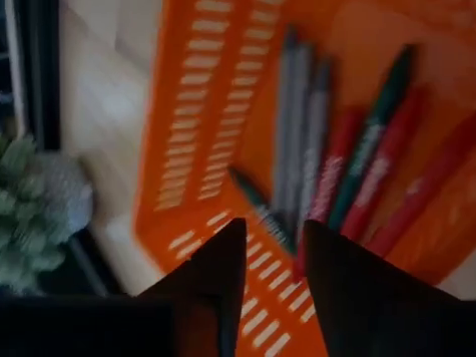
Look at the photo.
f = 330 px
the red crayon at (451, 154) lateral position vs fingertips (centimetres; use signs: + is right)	6
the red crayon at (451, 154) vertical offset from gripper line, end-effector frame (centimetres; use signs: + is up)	3
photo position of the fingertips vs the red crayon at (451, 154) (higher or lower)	lower
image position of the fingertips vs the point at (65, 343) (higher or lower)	higher
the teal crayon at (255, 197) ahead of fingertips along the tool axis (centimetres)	6
